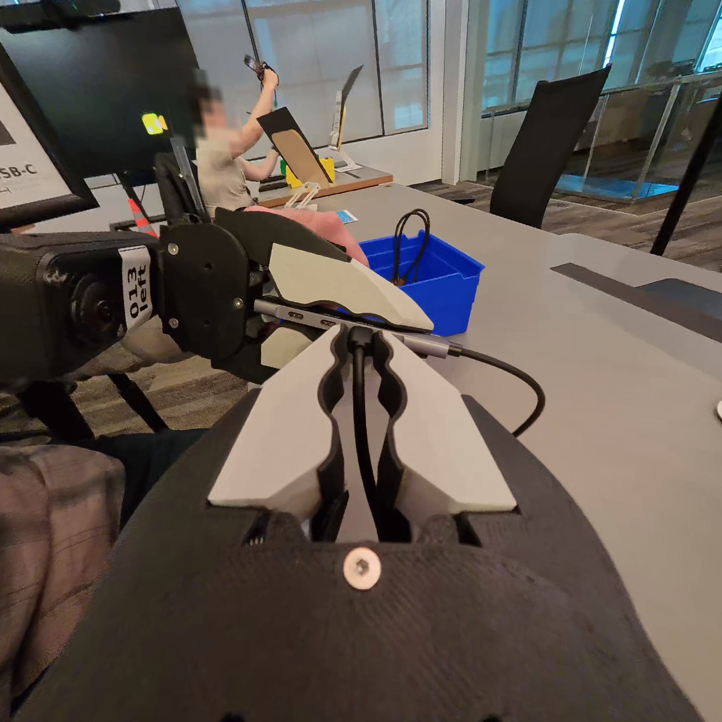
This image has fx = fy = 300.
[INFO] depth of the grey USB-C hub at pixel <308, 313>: 0.160 m
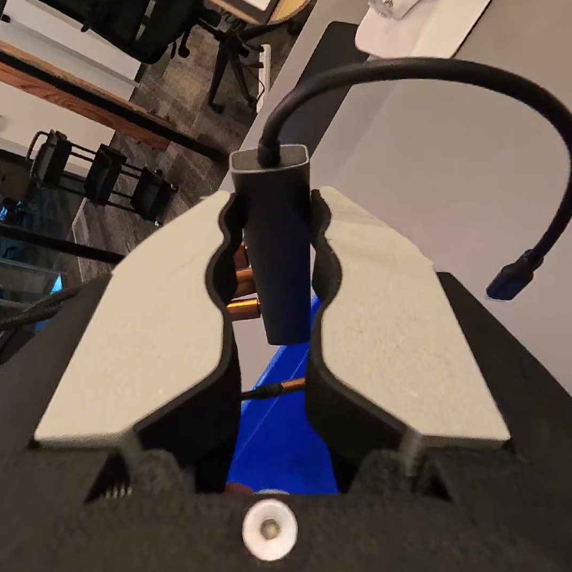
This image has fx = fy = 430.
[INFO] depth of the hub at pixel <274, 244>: 0.130 m
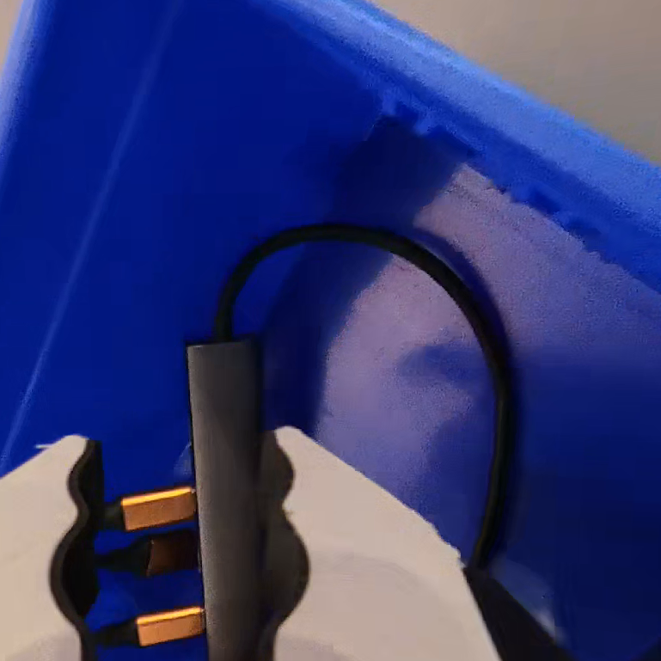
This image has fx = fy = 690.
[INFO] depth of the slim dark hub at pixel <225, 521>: 0.190 m
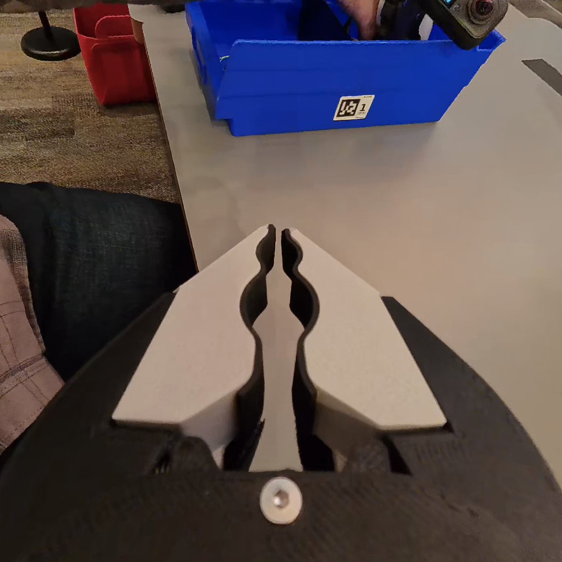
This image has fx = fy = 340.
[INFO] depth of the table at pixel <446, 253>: 0.325 m
